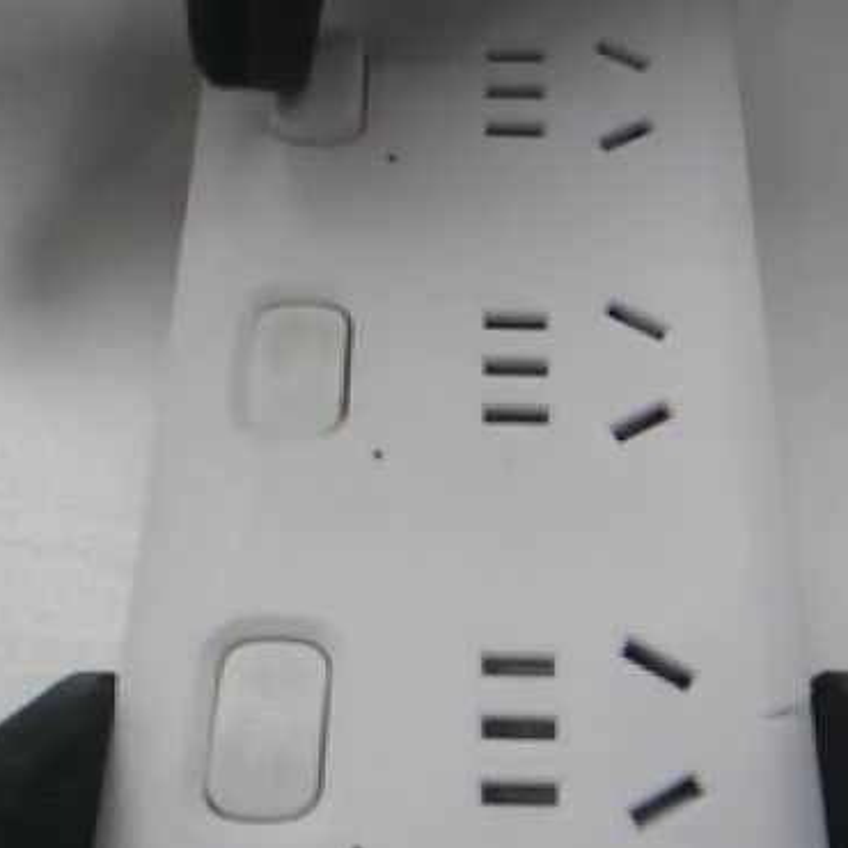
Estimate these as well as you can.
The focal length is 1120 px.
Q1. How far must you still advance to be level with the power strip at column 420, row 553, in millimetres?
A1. About 9 mm.

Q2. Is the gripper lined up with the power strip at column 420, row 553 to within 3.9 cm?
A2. yep

